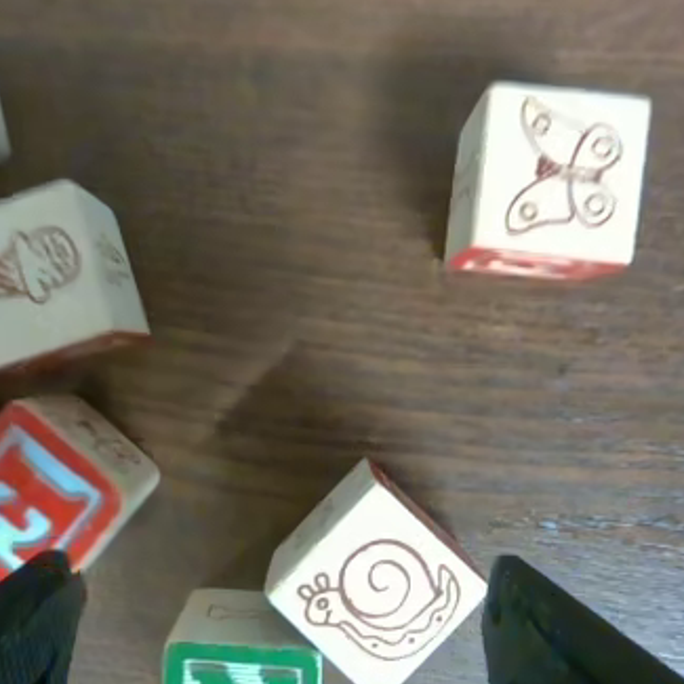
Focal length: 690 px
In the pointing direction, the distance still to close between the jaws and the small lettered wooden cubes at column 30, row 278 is 5.1 centimetres.
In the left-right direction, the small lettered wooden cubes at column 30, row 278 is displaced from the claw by 4.7 centimetres to the left.
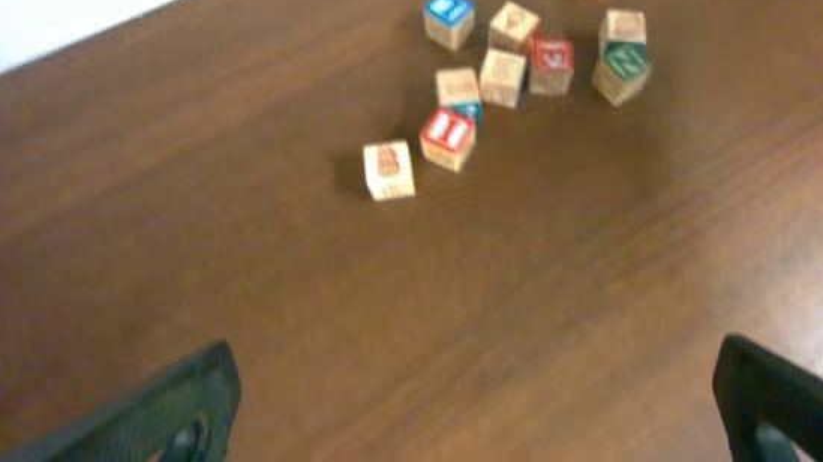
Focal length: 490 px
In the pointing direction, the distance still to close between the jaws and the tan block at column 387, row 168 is 23.9 centimetres.
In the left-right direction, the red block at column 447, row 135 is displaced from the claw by 2.3 centimetres to the left.
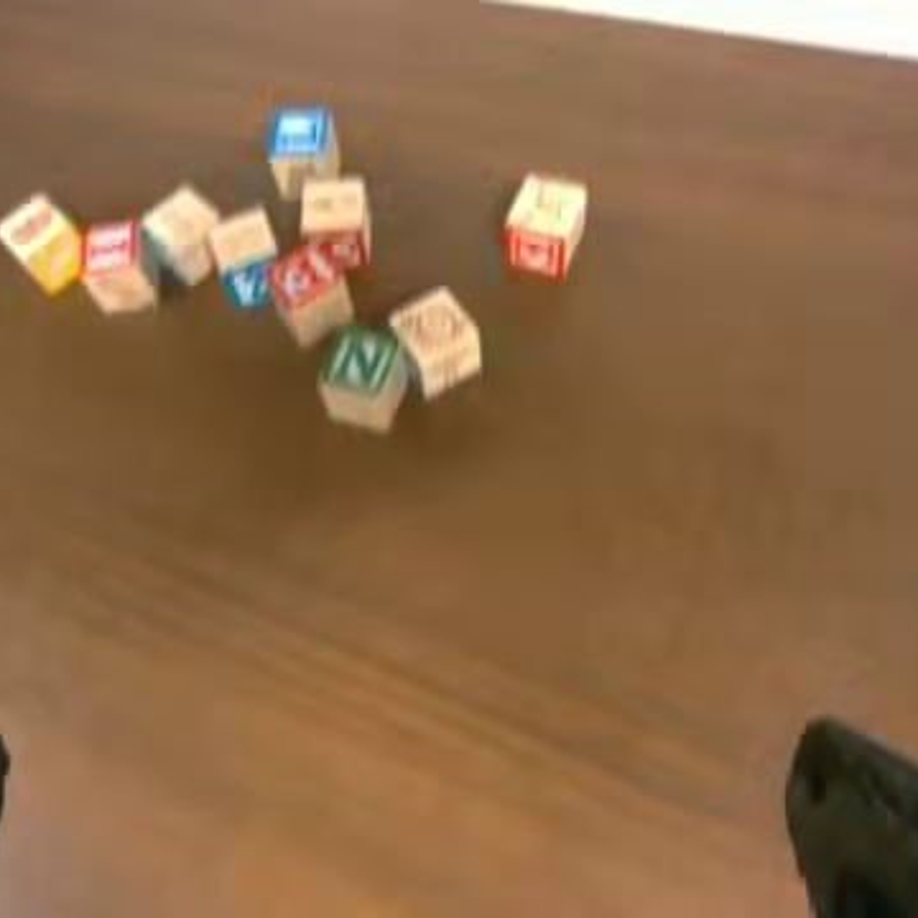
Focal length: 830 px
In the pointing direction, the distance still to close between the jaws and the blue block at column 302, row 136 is 39.0 centimetres.
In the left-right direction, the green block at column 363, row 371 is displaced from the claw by 1.4 centimetres to the left.
